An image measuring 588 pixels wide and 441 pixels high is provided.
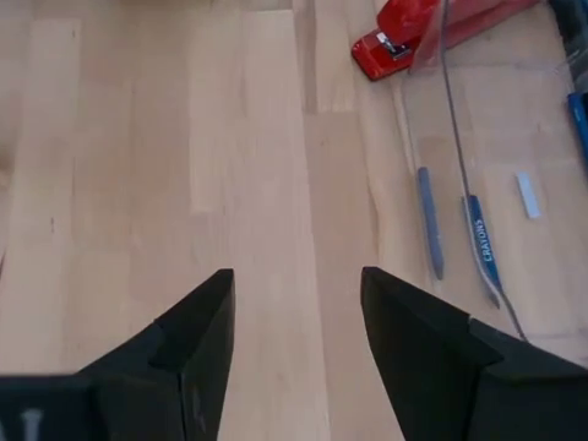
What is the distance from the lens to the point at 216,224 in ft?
1.002

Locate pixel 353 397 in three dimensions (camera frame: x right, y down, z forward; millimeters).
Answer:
(41, 124, 284)

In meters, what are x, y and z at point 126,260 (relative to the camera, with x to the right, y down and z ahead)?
(-0.127, 0.030, 0.293)

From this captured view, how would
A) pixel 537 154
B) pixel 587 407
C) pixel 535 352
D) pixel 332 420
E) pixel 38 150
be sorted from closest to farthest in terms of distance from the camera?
pixel 587 407 < pixel 535 352 < pixel 332 420 < pixel 38 150 < pixel 537 154

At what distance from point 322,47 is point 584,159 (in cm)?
23.8

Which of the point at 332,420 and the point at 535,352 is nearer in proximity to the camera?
the point at 535,352

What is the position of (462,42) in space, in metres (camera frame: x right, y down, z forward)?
(0.149, -0.158, 0.364)

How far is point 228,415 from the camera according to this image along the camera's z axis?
273 mm

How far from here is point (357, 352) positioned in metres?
0.291

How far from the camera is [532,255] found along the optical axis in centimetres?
32.1

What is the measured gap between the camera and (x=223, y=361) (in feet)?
0.287

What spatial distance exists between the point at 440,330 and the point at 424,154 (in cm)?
28.4

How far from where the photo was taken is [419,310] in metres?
0.081

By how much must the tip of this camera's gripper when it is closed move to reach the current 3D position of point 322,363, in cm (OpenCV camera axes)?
(1.8, 8.4, 17.8)

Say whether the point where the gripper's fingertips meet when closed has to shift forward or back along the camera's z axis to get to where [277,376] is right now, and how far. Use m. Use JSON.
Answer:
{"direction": "forward", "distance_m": 0.173}

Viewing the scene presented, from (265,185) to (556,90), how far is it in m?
0.268

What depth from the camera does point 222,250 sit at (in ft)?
0.987

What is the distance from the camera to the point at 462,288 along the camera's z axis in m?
0.310

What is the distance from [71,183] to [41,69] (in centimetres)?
11.2

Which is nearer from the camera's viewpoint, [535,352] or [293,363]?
[535,352]

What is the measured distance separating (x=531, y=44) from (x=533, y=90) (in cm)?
4.6

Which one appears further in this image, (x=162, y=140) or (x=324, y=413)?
(x=162, y=140)

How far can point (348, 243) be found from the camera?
0.311m

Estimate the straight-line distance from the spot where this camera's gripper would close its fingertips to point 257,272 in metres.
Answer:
0.193

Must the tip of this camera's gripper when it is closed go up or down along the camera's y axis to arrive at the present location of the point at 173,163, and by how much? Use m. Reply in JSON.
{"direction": "up", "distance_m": 0.064}

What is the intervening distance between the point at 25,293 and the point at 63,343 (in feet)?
0.159

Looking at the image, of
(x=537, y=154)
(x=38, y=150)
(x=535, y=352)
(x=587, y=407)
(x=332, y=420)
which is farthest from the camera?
(x=537, y=154)
